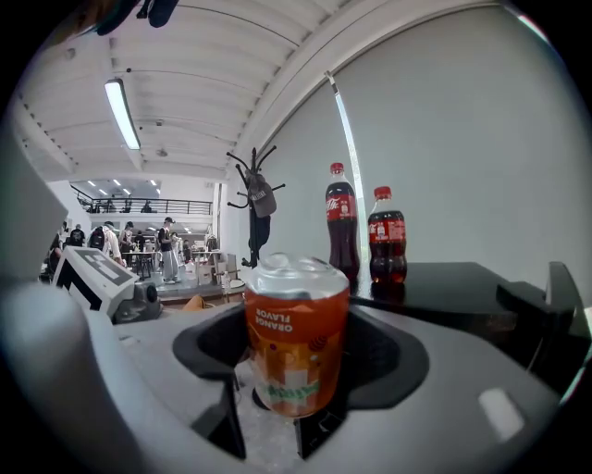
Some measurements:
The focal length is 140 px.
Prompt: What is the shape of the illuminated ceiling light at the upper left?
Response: The ceiling light is a long, narrow rectangle.

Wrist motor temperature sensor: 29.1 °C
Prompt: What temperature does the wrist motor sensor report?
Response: It reports 29.1 °C.

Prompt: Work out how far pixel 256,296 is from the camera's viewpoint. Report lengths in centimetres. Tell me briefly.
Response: Maybe 6.2 centimeters.

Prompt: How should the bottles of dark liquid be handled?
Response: They should be gripped gently around the body and kept upright, without being shaken or dropped.

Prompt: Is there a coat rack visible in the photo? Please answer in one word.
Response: Yes

